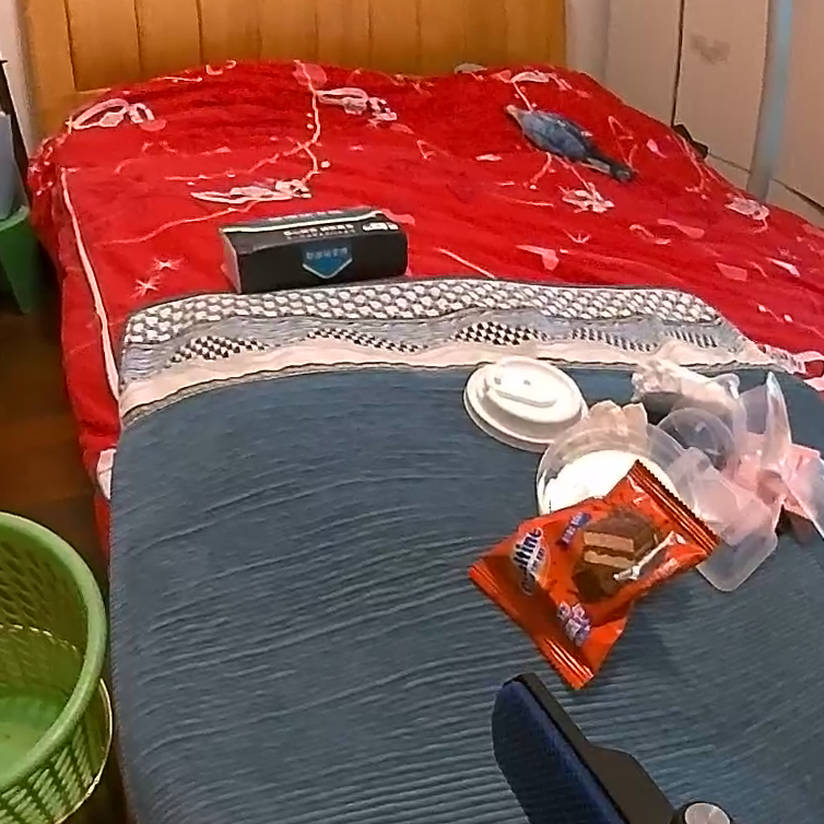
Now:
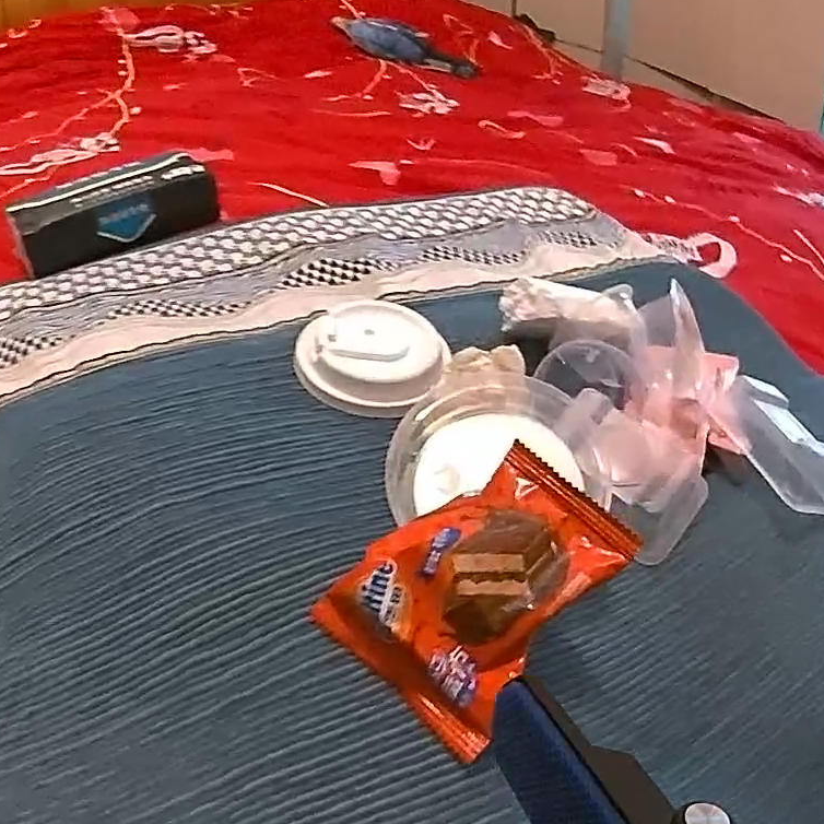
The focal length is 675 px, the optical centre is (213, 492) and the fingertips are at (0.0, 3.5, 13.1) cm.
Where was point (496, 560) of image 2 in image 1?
[614, 541]
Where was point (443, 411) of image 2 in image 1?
[580, 442]
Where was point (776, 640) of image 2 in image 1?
[818, 665]
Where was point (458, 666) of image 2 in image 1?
[578, 615]
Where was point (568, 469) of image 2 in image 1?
[671, 498]
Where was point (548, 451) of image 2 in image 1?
[660, 474]
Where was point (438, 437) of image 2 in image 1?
[574, 464]
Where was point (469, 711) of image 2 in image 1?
[583, 650]
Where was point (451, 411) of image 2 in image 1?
[587, 444]
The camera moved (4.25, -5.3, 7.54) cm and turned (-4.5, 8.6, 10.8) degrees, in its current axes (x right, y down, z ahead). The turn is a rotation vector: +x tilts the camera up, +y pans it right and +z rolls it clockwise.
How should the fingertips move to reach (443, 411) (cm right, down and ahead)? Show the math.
Match in image 1: (580, 442)
Lens distortion: too large to triangulate
Estimated depth ≈ 30.0 cm
Right of the camera ≈ 10.7 cm
Down from the camera ≈ -3.8 cm
From the fingertips = (right, down, depth) - fingertips = (10.7, -3.8, 30.0) - (0.0, 3.5, 13.1) = (10.7, -7.3, 16.9) cm
Would the fingertips close on that exact spot? no
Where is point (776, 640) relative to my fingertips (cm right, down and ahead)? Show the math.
Match in image 1: (818, 665)
Lens distortion: too large to triangulate
Estimated depth ≈ 21.4 cm
Right of the camera ≈ 24.8 cm
Down from the camera ≈ 6.6 cm
From the fingertips = (right, down, depth) - fingertips = (24.8, 6.6, 21.4) - (0.0, 3.5, 13.1) = (24.8, 3.1, 8.3) cm
Would the fingertips close on that exact spot? no
